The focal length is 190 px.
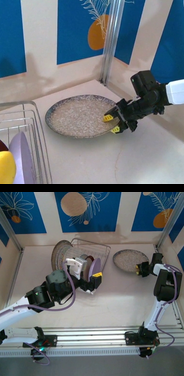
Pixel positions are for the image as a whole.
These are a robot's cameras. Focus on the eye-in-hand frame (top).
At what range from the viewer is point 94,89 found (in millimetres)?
885

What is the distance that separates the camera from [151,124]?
0.733m

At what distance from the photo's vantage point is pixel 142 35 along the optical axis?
753 millimetres

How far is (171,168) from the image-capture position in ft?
1.879

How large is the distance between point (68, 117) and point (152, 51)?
0.421 metres

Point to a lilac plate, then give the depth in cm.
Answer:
[24,162], 33.3 cm

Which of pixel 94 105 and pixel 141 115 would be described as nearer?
pixel 141 115

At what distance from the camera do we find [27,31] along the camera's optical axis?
626 mm

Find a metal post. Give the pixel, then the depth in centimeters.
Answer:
[112, 28], 83.8 centimeters

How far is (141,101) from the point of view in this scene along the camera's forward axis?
52.9 centimetres

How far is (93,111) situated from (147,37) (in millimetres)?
366

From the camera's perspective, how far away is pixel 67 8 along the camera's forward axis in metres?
0.671

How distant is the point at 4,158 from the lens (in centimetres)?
9.0

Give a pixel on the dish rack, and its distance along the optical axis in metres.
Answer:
(0,114), 0.677 metres

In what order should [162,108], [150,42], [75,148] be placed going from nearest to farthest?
[162,108] → [75,148] → [150,42]

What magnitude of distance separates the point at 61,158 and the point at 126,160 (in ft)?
0.655

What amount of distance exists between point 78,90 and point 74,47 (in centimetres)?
19.4

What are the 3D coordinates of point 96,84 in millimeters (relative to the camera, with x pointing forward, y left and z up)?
(922, -25, 35)

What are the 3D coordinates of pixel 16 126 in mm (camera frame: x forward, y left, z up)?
(631, 245, -114)

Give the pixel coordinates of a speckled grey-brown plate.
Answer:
(78, 115)

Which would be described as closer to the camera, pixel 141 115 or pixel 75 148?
pixel 141 115
